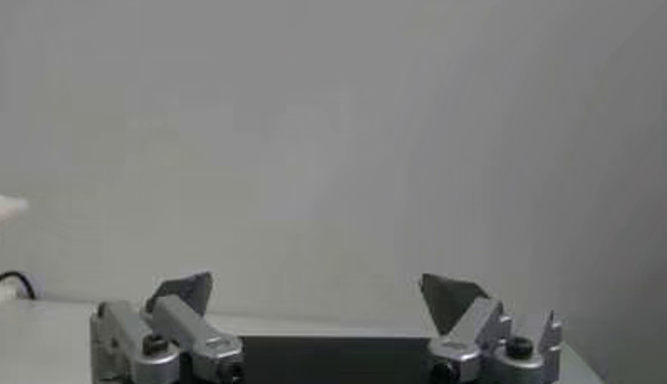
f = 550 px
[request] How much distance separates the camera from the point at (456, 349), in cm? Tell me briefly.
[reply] About 15.6 centimetres.
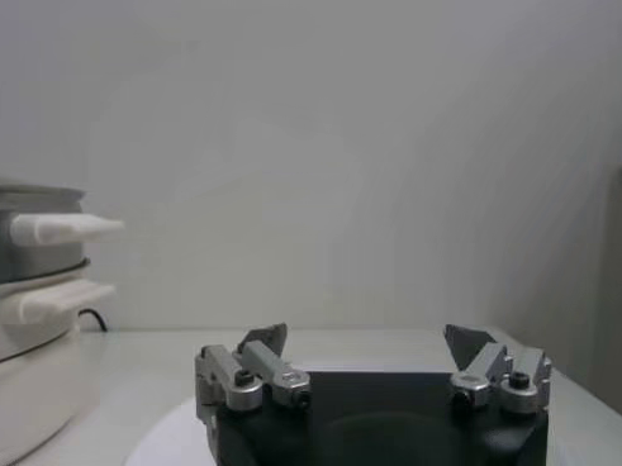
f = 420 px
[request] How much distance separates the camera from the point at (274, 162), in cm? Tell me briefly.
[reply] About 67.4 centimetres.
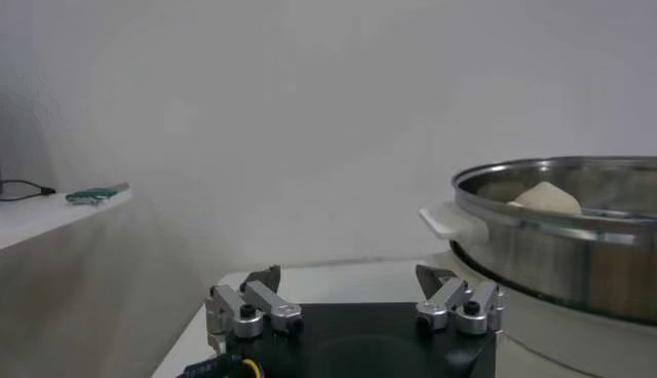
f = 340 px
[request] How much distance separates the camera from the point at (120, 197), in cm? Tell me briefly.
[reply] About 55.2 centimetres.
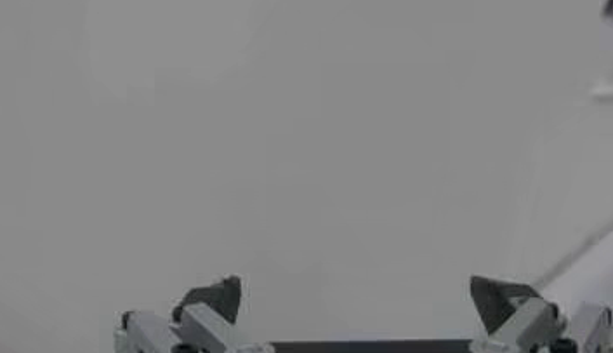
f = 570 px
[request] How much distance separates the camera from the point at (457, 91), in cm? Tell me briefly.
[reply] About 62.3 centimetres.
